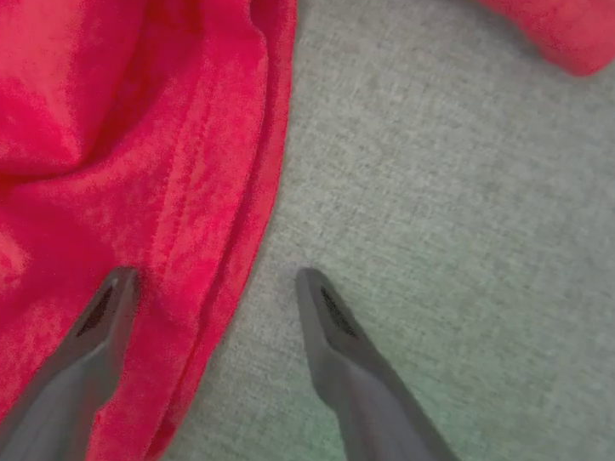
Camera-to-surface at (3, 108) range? about 8.3 cm
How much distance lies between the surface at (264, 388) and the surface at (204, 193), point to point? about 4.7 cm
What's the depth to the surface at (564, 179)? about 11.5 cm
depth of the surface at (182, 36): about 9.5 cm
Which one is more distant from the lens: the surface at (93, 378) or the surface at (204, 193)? the surface at (204, 193)
